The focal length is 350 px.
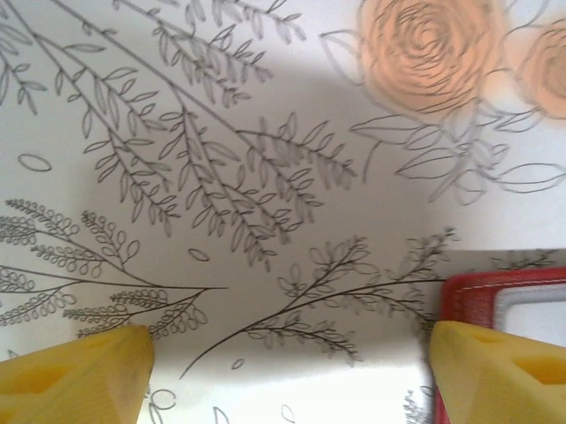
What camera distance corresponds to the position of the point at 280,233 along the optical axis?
9.4cm

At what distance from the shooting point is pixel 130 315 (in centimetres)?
9.4

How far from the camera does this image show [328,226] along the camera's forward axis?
9.5cm

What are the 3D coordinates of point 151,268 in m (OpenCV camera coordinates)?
(-0.036, 0.015, 0.093)

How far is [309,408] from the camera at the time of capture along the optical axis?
10.2cm

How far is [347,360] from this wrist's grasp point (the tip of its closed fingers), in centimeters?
2.0

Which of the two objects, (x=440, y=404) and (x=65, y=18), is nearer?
(x=65, y=18)

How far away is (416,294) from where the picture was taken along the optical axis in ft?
0.327

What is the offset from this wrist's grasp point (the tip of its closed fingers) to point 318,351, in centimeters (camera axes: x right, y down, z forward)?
(0.8, 0.6, 0.6)

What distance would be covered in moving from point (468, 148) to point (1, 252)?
12.9 centimetres

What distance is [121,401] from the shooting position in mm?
78

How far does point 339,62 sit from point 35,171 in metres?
0.083

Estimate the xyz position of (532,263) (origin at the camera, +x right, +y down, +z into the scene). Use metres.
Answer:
(0.073, 0.015, 0.101)

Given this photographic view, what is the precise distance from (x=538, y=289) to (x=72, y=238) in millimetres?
127

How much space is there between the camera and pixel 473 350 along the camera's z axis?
7.3cm

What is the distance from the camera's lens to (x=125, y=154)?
8.8 centimetres

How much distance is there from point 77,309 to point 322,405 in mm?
75

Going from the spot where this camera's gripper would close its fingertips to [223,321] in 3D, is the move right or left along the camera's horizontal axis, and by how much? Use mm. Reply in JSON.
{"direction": "left", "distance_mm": 19}

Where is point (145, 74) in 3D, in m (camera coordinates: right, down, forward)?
(-0.035, -0.035, 0.086)

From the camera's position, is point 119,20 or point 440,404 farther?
point 440,404

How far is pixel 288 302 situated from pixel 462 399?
0.156 feet

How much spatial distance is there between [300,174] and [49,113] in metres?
0.065

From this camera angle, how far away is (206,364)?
9.8cm

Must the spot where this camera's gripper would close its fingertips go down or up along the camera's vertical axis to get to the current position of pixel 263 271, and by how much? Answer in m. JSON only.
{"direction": "up", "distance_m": 0.018}
